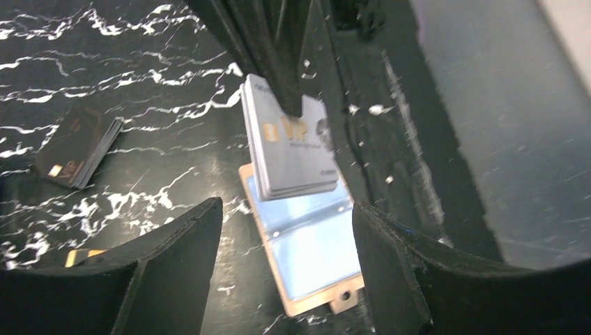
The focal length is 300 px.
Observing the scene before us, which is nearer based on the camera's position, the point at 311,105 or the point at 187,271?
the point at 187,271

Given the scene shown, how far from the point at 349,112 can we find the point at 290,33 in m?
0.229

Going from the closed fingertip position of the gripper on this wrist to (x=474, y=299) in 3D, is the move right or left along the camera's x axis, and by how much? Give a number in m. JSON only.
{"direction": "right", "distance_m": 0.034}

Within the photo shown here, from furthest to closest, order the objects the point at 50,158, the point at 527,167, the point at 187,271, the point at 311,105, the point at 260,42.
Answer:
the point at 527,167
the point at 50,158
the point at 311,105
the point at 260,42
the point at 187,271

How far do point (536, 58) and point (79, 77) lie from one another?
0.602 meters

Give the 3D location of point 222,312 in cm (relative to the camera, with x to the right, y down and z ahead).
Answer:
(-6.4, 13.5, 28.6)

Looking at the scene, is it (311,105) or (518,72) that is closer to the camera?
(311,105)

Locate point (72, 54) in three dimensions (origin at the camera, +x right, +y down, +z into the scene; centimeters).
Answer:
(-28.4, -15.2, 39.0)

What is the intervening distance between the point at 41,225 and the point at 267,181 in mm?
314

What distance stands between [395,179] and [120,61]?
0.374 metres

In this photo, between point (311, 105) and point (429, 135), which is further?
point (429, 135)

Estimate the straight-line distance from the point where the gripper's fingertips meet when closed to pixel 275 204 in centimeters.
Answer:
17.0

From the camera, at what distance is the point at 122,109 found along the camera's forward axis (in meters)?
0.362

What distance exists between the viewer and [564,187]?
338mm

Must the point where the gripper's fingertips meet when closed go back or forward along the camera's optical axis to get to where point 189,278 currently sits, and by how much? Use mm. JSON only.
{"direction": "back", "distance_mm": 47}

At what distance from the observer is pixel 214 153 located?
0.344 metres

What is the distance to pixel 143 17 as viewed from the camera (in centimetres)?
41.5

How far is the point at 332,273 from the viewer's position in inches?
11.45

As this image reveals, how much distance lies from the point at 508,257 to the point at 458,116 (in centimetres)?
16.8

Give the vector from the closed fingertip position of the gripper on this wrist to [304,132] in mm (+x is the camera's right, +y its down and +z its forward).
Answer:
(11, -39, 20)

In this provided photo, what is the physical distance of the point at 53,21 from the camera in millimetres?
408

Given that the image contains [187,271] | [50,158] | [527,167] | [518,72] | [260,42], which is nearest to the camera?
[187,271]

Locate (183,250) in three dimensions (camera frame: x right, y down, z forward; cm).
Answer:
(-3.4, 2.6, 9.7)

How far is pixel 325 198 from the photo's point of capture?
1.049 ft

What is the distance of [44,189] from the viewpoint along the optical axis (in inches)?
12.78

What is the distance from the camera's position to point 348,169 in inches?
13.78

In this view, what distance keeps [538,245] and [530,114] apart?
0.165m
